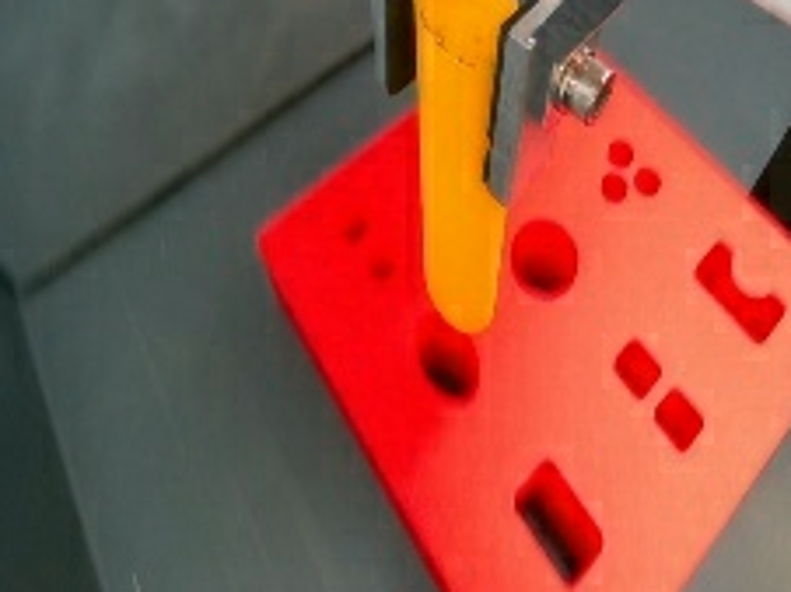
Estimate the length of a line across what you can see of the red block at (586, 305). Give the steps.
Real span ~ 22.9 cm
Edge pixels: (392, 500), (719, 173)
Apparent span = sqrt((719 - 392)**2 + (500 - 173)**2) = 462 px
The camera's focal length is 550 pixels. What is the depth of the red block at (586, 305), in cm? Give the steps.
Distance from the camera = focal length * real span / apparent span = 550 * 22.9 / 462 = 27.3 cm
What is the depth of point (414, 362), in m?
0.271
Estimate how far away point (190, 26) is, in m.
0.370
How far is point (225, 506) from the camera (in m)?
0.291
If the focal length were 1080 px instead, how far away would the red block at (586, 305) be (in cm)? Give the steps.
Distance from the camera = focal length * real span / apparent span = 1080 * 22.9 / 462 = 53.5 cm
